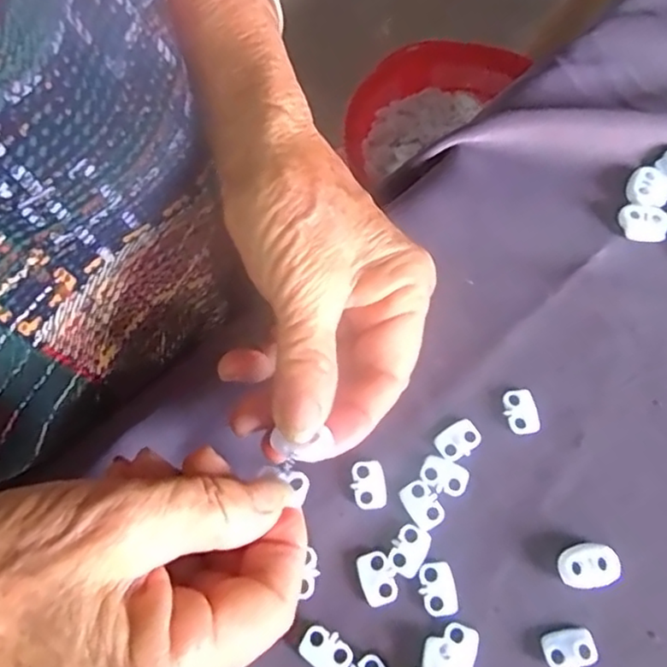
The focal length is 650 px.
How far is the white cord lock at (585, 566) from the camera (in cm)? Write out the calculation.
Opposite edges: (556, 566), (621, 566)
True span ≈ 2.4 cm
Span in pixels = 621 − 556 = 65 px
Depth = focal length × true span / span in pixels = 650 × 2.4 / 65 = 24.0 cm
